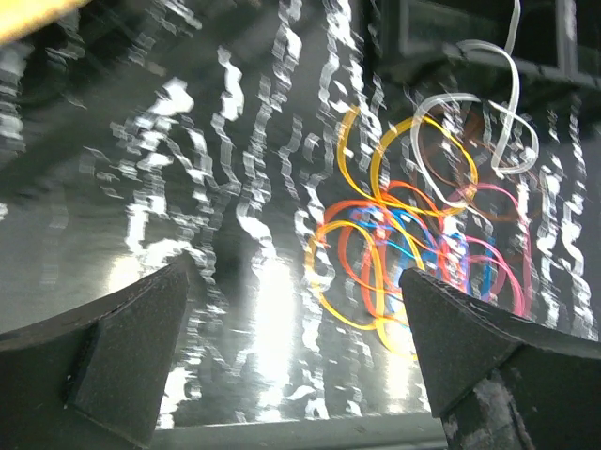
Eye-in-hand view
| depth reading for pixel <571, 374> (centimetres) | 5.9 |
| pixel <235, 19> range from camera (centimetres) | 35.1 |
| how much farther pixel <472, 109> is than pixel <94, 130> (centimetres) | 10.9 |
| d(pixel <235, 19>, pixel <271, 66>) (centimetres) | 5.6 |
| d(pixel <390, 66>, pixel <94, 130>) (centimetres) | 27.7 |
| pixel <390, 66> depth value (centimetres) | 35.4 |
| pixel <381, 142> depth value (centimetres) | 38.2 |
| pixel <271, 66> depth value (centimetres) | 35.6 |
